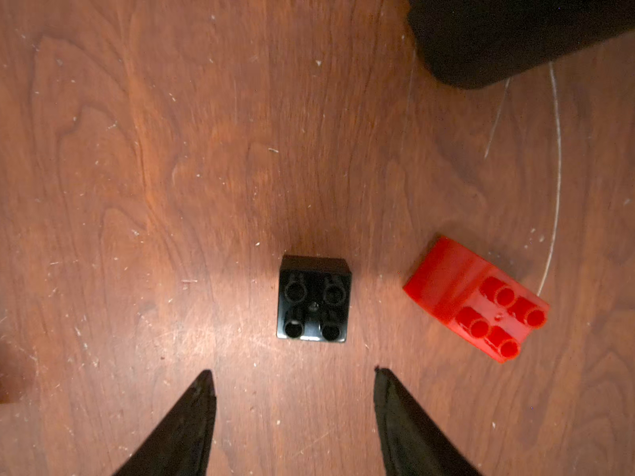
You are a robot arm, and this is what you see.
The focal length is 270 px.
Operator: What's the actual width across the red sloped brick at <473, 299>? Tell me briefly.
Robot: 1.3 in or so.
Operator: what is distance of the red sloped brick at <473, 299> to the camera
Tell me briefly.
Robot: The red sloped brick at <473, 299> sits about 4.7 in away.
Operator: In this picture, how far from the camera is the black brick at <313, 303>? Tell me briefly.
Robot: Roughly 4.7 in.
